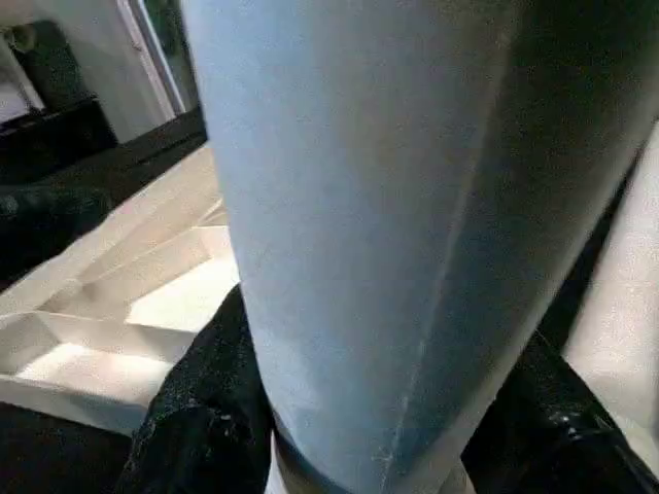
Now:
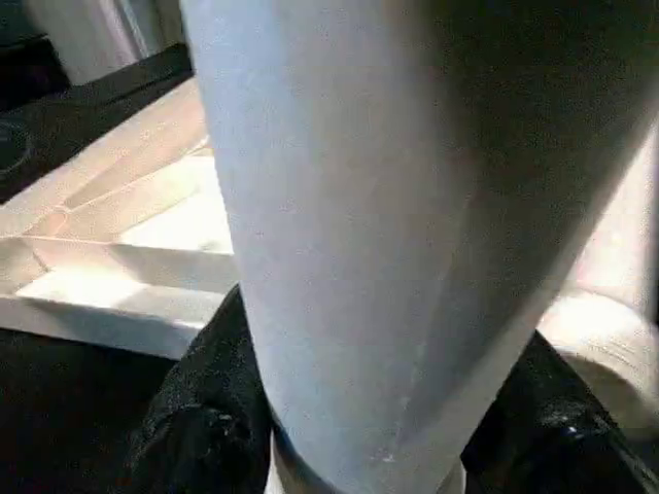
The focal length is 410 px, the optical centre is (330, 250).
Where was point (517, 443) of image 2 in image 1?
on the gripper
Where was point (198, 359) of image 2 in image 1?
on the gripper
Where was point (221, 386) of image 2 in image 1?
on the gripper
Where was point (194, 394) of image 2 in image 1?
on the gripper
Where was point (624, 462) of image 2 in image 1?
on the gripper
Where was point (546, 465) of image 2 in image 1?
on the gripper
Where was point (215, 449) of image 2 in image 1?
on the gripper
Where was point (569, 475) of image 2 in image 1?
on the gripper
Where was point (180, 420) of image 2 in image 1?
on the gripper
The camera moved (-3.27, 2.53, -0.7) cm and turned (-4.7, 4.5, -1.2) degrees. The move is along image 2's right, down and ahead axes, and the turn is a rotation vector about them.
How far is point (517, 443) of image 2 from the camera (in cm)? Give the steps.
In image 1: it moves with the camera, so can't triangulate
Estimated depth ≈ 7.1 cm
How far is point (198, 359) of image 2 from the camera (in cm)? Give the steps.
In image 1: it moves with the camera, so can't triangulate
Estimated depth ≈ 7.8 cm
